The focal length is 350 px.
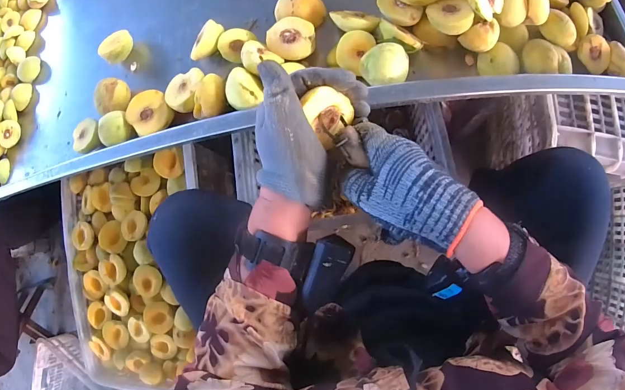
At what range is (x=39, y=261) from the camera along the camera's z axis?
0.953 meters

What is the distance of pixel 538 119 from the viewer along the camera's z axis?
1.606 feet

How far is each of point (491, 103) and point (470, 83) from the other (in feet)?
0.775

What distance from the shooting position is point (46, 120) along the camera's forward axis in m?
0.518

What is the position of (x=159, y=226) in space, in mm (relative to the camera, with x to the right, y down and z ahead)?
(-186, 37, 390)

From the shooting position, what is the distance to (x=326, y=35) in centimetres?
44.7

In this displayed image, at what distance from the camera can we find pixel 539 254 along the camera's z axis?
9.43 inches

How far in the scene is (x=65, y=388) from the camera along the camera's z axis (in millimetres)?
759

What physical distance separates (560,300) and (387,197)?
17.9 centimetres

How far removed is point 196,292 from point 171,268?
1.73 inches

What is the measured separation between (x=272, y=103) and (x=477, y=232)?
0.185m

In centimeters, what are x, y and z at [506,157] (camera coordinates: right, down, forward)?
(42.2, -8.7, 65.7)

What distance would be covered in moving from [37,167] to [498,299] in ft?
2.467

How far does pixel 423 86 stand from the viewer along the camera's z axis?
0.360 metres

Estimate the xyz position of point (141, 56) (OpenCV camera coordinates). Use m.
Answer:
(-0.273, -0.237, 0.488)

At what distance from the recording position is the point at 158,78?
47.7 cm

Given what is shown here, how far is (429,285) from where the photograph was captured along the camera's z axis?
0.298m
